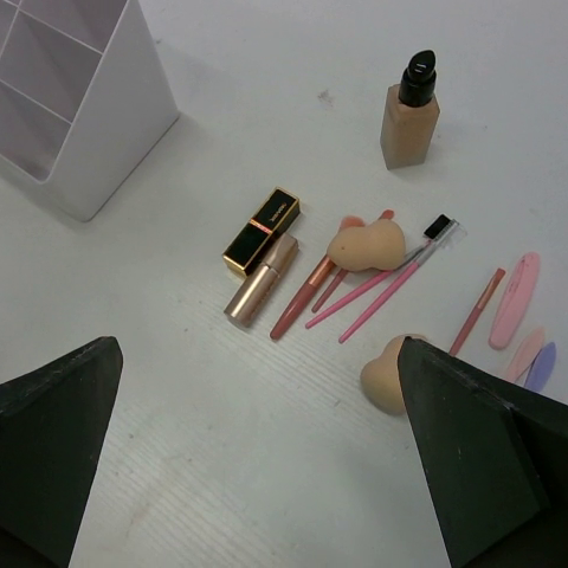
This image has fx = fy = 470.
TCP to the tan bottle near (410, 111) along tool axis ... 0.225 m
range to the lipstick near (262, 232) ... 0.362 m
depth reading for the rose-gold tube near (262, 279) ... 0.353 m
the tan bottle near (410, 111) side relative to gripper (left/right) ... Right
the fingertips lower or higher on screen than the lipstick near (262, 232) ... Lower
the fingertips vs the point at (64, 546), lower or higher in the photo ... Higher
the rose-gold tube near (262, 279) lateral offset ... Right: 0.003 m
